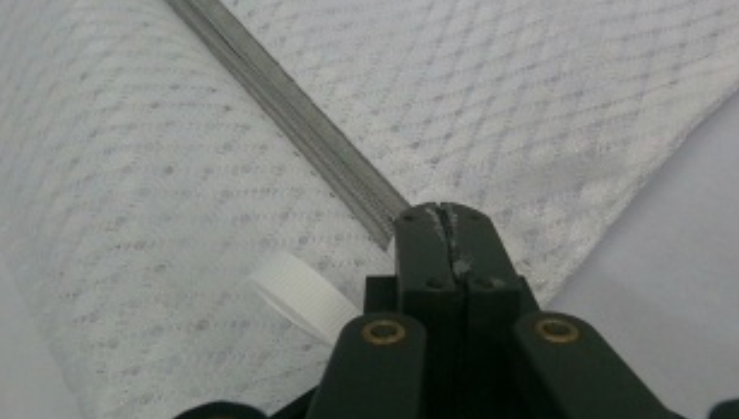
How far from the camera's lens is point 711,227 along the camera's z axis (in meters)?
0.10

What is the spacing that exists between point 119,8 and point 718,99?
166 mm

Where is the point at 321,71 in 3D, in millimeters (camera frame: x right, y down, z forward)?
(-12, -37, 143)

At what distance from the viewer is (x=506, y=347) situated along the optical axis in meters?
0.07

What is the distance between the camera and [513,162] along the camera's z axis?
0.12 metres

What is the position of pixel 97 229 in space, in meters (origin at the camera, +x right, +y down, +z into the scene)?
(-0.057, 0.004, 0.114)

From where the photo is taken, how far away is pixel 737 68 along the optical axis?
0.12 m

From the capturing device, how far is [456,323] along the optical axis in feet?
0.24

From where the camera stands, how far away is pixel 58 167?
0.14 metres

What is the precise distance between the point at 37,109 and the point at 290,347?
4.39 inches

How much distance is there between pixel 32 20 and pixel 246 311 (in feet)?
0.43

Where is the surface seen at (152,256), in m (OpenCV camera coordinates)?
(-0.042, 0.009, 0.106)

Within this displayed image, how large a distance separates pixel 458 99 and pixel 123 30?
0.10m

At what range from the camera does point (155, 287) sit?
0.337 feet

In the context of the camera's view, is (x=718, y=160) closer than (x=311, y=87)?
Yes

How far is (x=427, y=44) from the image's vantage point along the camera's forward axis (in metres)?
0.14

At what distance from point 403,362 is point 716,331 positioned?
71mm

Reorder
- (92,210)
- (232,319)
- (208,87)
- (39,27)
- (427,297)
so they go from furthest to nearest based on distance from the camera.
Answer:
(39,27) → (208,87) → (92,210) → (232,319) → (427,297)

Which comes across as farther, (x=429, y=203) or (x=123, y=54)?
(x=123, y=54)

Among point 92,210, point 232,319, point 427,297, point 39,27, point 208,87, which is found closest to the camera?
point 427,297

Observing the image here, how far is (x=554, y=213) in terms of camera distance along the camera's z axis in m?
0.11

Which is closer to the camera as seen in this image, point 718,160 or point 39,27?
point 718,160
